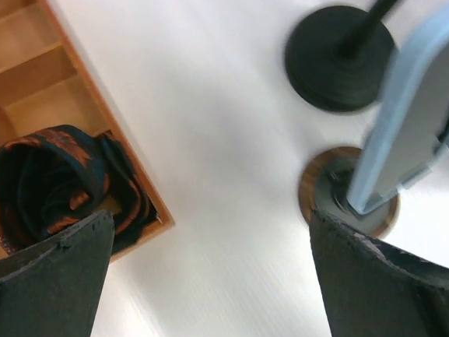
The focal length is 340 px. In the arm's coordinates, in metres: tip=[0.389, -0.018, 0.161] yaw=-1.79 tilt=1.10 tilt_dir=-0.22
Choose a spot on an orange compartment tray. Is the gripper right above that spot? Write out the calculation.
Orange compartment tray: pixel (152, 190)
Where the gripper would land: (210, 232)
Offset right in the image ≈ -0.043 m
Offset up in the image ≈ 0.028 m
Image right, in the arm's axes = (cos(yaw), sin(yaw)) = (cos(-1.79), sin(-1.79)) = (-0.217, -0.976)
Image up, in the arm's axes = (-sin(yaw), cos(yaw)) = (0.976, -0.217)
Move = offset right × image right + offset up × image up = -0.043 × (-0.217, -0.976) + 0.028 × (0.976, -0.217) = (0.037, 0.036) m
Goal = tip + move = (0.389, -0.018) + (0.037, 0.036) = (0.426, 0.018) m
Length of the move = √(0.037² + 0.036²) = 0.052 m
Lined up (within 0.02 m)? 0.052 ≥ 0.02, so no
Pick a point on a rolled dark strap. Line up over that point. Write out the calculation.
Rolled dark strap: pixel (60, 184)
Where the gripper would land: (210, 232)
Offset right in the image ≈ -0.094 m
Offset up in the image ≈ 0.025 m
Image right, in the arm's axes = (cos(yaw), sin(yaw)) = (cos(-1.79), sin(-1.79)) = (-0.217, -0.976)
Image up, in the arm's axes = (-sin(yaw), cos(yaw)) = (0.976, -0.217)
Move = offset right × image right + offset up × image up = -0.094 × (-0.217, -0.976) + 0.025 × (0.976, -0.217) = (0.045, 0.086) m
Goal = tip + move = (0.389, -0.018) + (0.045, 0.086) = (0.434, 0.068) m
Length of the move = √(0.045² + 0.086²) = 0.097 m
Lined up before the move (within 0.02 m)? 0.097 ≥ 0.02, so no
